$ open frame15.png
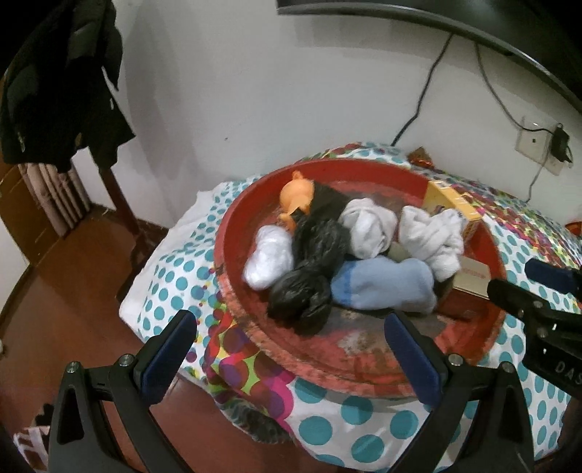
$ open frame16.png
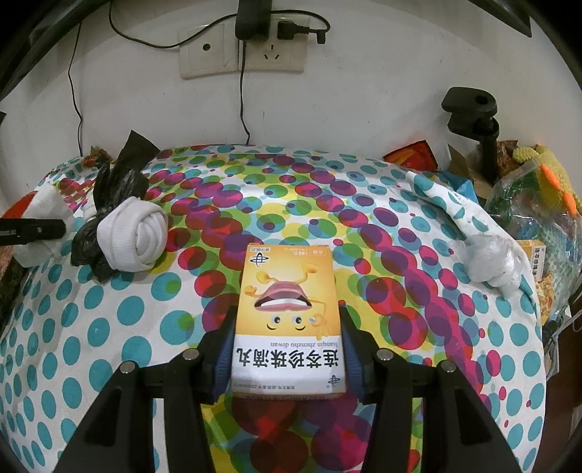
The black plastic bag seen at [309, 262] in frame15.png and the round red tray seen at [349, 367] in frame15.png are 9.4 cm apart.
